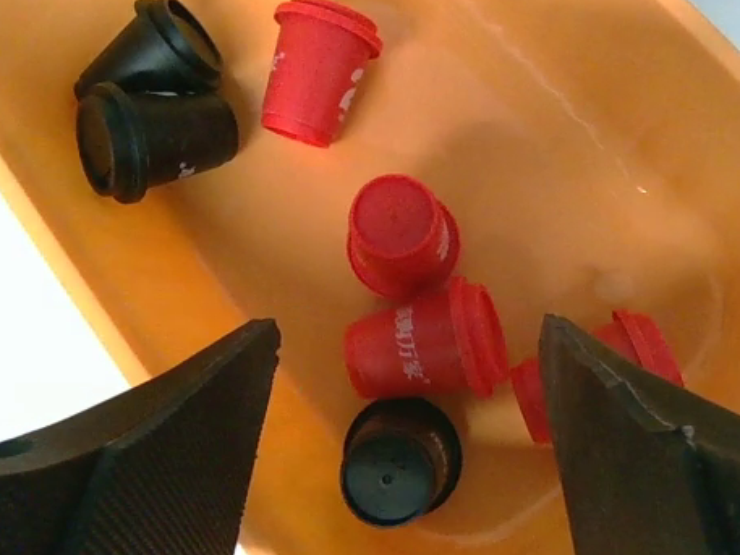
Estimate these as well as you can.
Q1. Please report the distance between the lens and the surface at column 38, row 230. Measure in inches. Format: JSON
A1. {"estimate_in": 6.4}

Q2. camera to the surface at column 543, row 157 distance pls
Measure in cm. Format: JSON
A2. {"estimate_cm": 21.3}

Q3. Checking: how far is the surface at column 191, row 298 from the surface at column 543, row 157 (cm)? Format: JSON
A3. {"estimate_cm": 12.4}

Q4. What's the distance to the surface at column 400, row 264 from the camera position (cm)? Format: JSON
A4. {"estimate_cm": 17.6}

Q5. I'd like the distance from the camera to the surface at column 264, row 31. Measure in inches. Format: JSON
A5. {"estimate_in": 9.1}

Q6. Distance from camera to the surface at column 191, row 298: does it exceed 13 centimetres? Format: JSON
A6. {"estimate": true}

